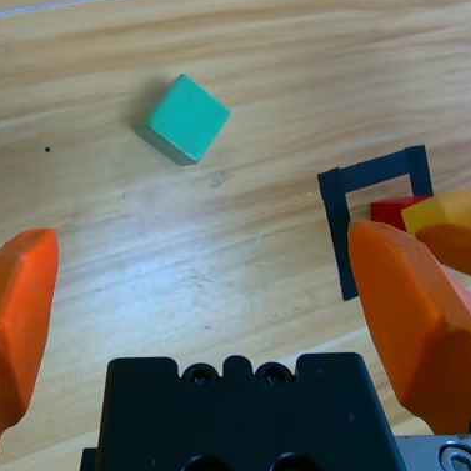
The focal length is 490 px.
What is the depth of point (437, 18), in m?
0.40
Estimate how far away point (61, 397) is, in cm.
33.1
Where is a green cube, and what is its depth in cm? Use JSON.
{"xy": [188, 119], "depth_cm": 30.3}
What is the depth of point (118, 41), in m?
0.33
